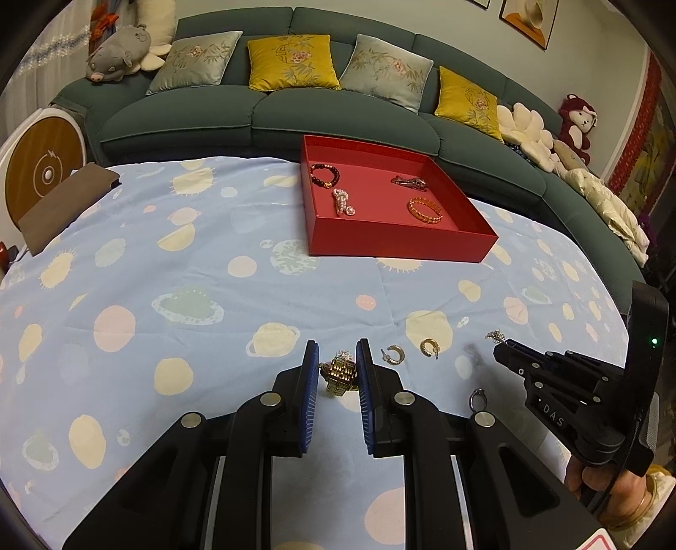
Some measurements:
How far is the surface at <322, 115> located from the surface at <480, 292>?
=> ~0.796 m
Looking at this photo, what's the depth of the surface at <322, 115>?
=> ~0.770 m
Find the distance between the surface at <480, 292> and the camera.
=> ~0.292 m
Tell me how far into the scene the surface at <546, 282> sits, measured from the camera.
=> ~0.349 m
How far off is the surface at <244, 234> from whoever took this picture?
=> ~0.275 m
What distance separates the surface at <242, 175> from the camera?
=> ~0.348 m
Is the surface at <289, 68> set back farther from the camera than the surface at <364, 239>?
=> Yes
